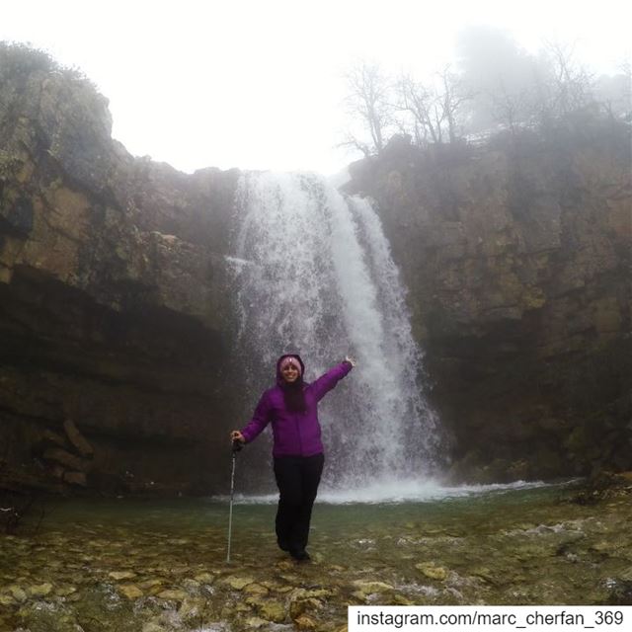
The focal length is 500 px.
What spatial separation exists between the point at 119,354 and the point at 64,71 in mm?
8317

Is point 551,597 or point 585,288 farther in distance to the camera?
point 585,288

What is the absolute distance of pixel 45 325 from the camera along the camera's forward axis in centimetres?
1377

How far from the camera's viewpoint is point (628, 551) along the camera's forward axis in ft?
16.8

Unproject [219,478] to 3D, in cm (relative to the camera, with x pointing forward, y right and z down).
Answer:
(1593, -304, 513)

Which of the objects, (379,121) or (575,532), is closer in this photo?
(575,532)

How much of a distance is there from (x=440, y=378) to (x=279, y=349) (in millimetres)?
5908

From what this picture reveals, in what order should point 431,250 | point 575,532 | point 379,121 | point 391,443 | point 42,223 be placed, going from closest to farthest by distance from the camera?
point 575,532 → point 42,223 → point 391,443 → point 431,250 → point 379,121

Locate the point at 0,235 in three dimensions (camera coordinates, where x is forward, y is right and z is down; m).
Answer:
(12.42, -7.77, -1.98)

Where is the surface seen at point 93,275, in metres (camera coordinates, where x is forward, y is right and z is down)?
(13.95, -6.16, -1.13)

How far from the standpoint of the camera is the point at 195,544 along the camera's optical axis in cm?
614

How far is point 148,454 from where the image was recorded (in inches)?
620

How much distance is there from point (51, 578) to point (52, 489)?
9.41 metres

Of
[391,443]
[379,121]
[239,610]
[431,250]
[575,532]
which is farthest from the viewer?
[379,121]

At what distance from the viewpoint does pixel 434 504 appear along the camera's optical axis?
1003 cm

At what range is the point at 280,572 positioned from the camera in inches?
192

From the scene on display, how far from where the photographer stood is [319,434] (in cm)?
559

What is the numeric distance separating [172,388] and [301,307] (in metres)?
5.01

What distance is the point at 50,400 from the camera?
14367 mm

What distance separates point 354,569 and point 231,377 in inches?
473

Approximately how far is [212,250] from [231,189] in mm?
3271

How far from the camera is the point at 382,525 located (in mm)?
7473

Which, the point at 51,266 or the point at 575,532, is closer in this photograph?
the point at 575,532
